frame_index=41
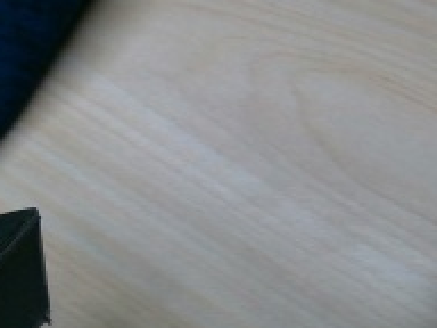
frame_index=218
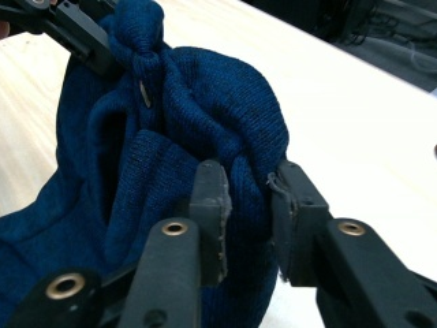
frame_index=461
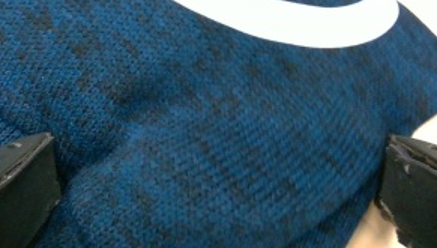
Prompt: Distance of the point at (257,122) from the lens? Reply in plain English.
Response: The depth is 3.4 inches.

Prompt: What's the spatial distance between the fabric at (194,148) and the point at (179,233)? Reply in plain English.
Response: Straight line: 0.8 inches.

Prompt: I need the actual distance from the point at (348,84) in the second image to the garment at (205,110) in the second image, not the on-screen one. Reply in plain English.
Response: It's about 13.7 inches.

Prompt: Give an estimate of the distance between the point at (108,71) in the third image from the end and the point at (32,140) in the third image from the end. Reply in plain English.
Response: That's roughly 1.1 inches.

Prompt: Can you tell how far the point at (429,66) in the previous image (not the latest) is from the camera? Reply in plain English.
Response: I'd estimate 62.4 inches.

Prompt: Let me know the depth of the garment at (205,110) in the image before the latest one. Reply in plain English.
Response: It's about 3.9 inches away.

